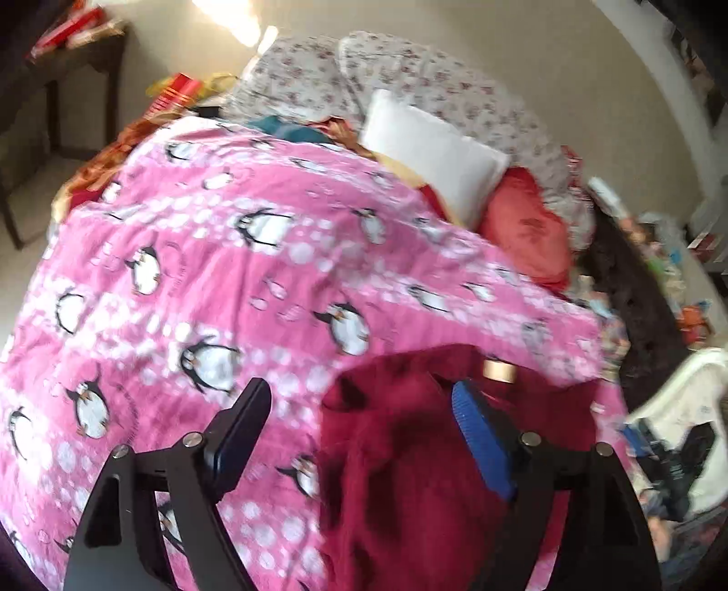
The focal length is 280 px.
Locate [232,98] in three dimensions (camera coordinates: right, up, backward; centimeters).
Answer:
(-39.2, 62.7, -60.8)

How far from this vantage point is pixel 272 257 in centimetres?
22.2

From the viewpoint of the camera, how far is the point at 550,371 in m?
0.363

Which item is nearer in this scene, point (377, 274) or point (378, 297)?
point (378, 297)

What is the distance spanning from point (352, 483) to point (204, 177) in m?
0.329

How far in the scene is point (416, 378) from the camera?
213mm

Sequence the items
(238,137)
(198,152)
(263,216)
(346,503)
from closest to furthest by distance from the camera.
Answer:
(346,503) < (263,216) < (198,152) < (238,137)

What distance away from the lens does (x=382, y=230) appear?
1.034ft

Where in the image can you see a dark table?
(68,68)

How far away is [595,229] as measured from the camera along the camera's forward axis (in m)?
0.814

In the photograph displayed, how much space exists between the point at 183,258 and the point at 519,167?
35.28 inches

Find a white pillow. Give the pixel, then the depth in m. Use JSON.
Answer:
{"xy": [432, 150], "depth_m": 0.600}

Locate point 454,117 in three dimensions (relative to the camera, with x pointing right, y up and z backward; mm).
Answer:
(264, 537, -635)

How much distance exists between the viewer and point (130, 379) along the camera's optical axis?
15.4cm

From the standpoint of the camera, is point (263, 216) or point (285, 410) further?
point (263, 216)

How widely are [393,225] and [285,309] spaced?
185 millimetres

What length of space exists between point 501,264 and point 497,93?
23.39 inches

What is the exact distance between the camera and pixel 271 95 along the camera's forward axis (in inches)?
23.34

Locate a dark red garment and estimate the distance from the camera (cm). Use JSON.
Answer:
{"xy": [409, 455], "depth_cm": 18.5}

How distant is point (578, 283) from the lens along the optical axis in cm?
84.3
